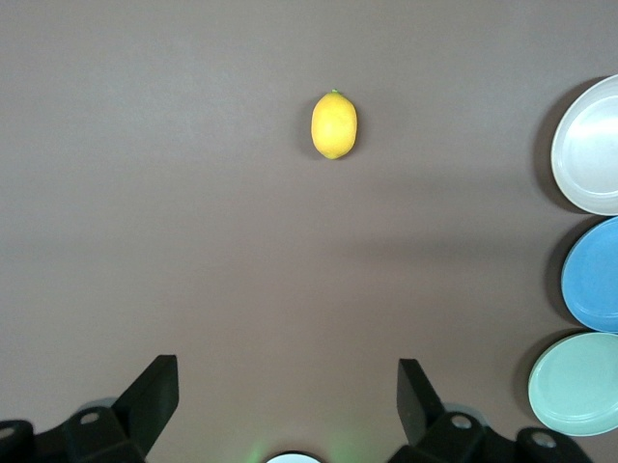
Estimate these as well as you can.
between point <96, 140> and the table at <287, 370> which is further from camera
The table at <287, 370>.
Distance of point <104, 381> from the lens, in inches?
26.2 inches.
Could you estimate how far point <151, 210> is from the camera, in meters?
0.585 meters.
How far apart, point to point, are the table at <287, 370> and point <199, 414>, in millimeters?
188 millimeters.
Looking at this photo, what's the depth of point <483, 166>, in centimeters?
55.7 centimeters.
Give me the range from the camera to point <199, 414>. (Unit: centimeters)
67.9 centimeters.
